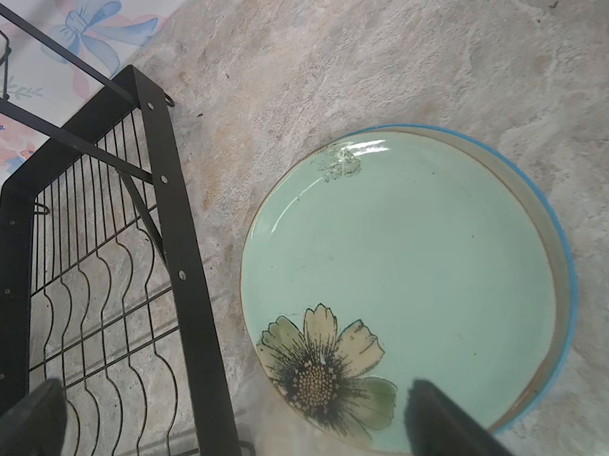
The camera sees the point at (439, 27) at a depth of 12 inches.
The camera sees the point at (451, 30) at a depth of 12 inches.
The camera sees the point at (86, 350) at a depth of 14 inches.
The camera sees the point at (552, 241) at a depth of 9 inches.
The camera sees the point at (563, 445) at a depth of 9 inches.
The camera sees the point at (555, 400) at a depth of 9 inches.
